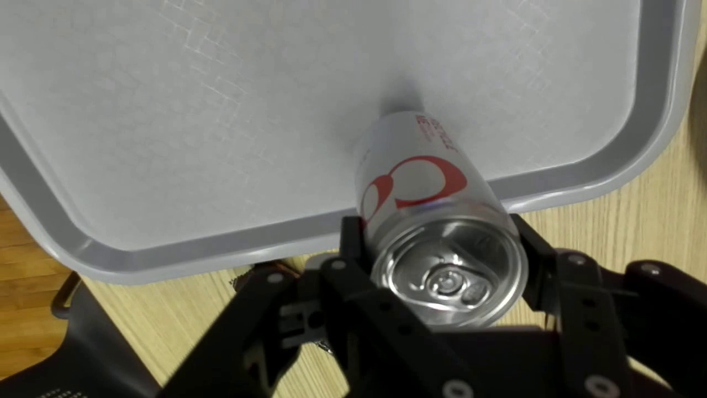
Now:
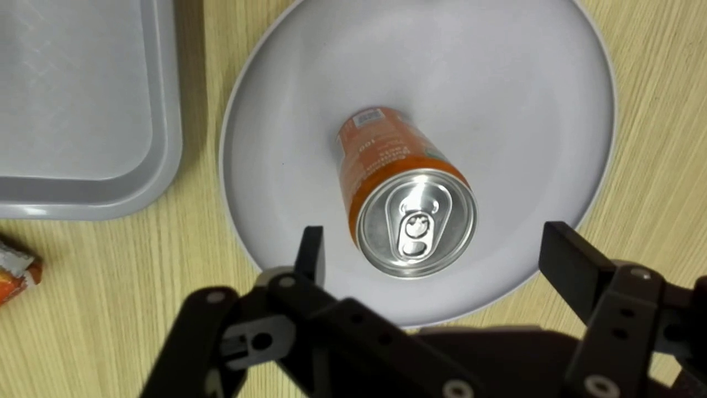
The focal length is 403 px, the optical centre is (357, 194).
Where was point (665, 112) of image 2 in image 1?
out of view
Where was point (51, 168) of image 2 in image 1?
[533, 162]
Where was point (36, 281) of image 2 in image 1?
hidden
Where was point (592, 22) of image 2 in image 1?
out of view
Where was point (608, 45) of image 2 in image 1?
out of view
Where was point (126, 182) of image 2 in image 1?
[607, 157]
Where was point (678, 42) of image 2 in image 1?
out of view
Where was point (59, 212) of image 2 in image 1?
[554, 199]
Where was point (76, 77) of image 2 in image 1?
[569, 66]
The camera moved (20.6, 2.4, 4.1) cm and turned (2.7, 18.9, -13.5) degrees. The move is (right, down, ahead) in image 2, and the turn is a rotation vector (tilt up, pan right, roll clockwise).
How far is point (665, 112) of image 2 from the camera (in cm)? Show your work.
In image 1: out of view, so can't triangulate
Depth ≈ 29.1 cm
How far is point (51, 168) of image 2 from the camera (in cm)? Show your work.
In image 1: (533, 162)
Lens distortion: small
With the camera's turn undone = (533, 162) rotated by (-2.7, -18.9, 13.5) degrees = (391, 206)
Parallax in x = 391 - 51 = 340 px
Pixels from centre = 391 - 357 = 34 px
Depth = (focal length · move right - pixels from centre · move ahead) / parallax = (403 · 20.6 - 34 · 4.1) / 340 = (8301.8 - 139.4) / 340 = 8162.4 / 340 = 24.0 cm
